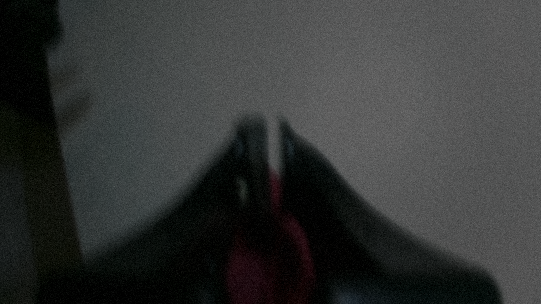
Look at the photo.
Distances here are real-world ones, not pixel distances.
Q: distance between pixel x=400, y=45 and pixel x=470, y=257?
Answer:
around 6 inches
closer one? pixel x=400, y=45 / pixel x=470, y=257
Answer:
pixel x=470, y=257
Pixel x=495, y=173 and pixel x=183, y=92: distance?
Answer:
around 10 inches
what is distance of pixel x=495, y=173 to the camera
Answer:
around 6 inches
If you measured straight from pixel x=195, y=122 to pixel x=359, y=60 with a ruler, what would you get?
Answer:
around 6 inches
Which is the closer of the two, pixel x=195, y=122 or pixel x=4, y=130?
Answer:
pixel x=195, y=122
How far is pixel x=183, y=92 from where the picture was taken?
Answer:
around 8 inches
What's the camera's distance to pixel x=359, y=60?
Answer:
around 7 inches
